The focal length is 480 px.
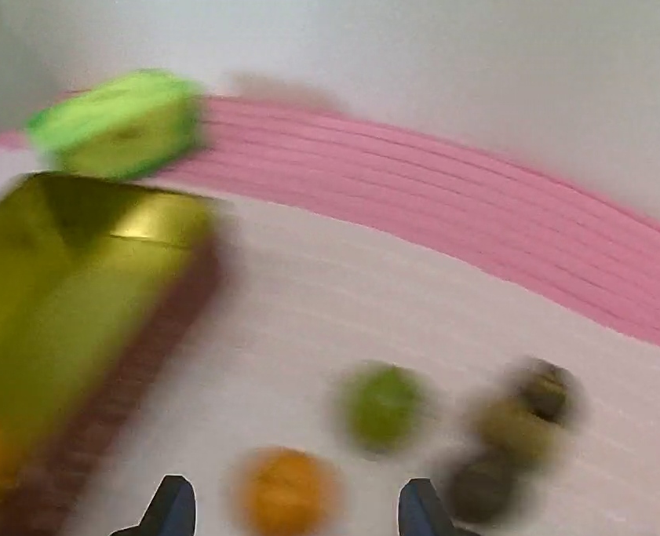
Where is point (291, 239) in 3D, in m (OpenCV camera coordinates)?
(-0.024, -0.018, 0.307)

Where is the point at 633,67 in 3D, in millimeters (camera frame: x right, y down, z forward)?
(226, -162, 289)

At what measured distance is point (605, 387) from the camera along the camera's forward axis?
0.229m

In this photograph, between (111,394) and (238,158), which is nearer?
(111,394)

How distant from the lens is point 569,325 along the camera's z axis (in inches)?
10.27

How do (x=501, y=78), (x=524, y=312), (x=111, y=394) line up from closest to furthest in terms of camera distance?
(x=111, y=394)
(x=524, y=312)
(x=501, y=78)

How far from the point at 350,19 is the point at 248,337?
0.287 metres

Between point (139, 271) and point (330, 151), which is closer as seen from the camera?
point (139, 271)

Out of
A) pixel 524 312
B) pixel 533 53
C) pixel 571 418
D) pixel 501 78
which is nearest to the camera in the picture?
pixel 571 418

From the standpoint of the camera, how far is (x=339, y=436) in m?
0.209

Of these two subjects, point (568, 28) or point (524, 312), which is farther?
point (568, 28)

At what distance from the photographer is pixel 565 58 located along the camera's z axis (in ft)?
1.033

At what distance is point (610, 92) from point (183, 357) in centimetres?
35.5

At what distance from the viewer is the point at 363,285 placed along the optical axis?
278mm

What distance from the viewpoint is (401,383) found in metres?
0.195

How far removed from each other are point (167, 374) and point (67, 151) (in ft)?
0.644

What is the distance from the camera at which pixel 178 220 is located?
277 mm

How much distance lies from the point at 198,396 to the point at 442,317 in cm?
13.6

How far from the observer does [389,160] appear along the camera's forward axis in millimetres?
379

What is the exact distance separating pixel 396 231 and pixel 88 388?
21.0 centimetres

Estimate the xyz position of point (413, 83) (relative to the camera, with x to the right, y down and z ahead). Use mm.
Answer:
(72, -159, 389)

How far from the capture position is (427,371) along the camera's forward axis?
23.6 centimetres

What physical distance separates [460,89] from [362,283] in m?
0.206
